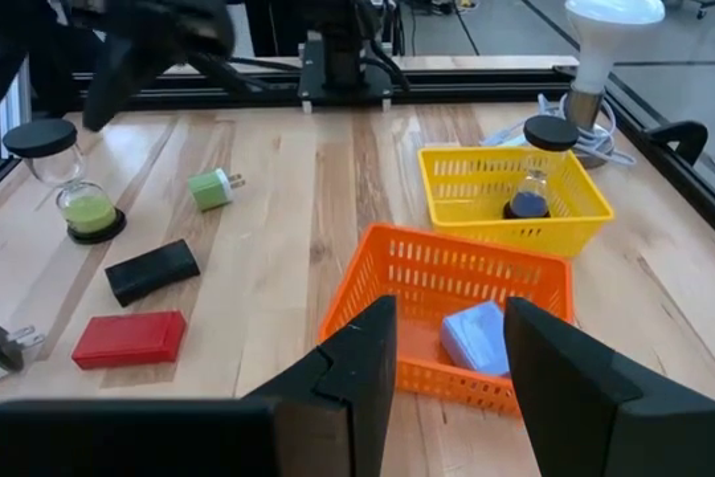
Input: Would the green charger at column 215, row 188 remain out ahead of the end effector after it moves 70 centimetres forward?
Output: nope
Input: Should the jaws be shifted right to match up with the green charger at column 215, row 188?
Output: nope
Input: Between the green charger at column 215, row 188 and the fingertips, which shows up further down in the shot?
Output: the fingertips
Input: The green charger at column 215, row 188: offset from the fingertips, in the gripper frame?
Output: 20.0 centimetres to the left, 4.2 centimetres down, 31.0 centimetres forward
